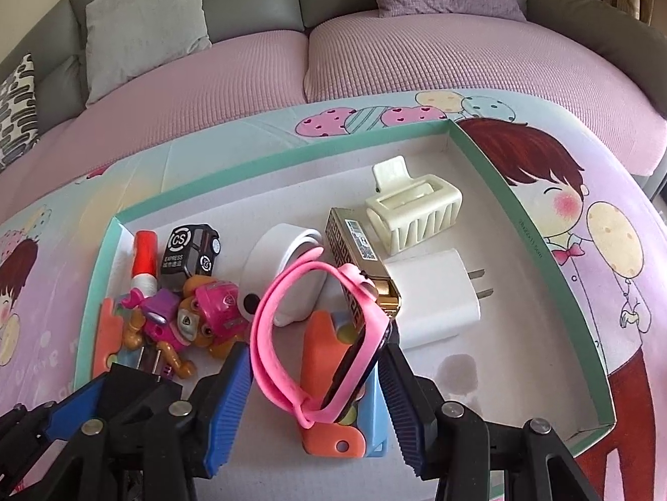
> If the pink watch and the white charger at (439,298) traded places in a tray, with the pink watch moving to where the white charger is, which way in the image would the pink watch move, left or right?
right
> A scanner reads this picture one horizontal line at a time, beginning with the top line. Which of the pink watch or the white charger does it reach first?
the white charger
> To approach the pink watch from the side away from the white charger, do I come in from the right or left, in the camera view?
left
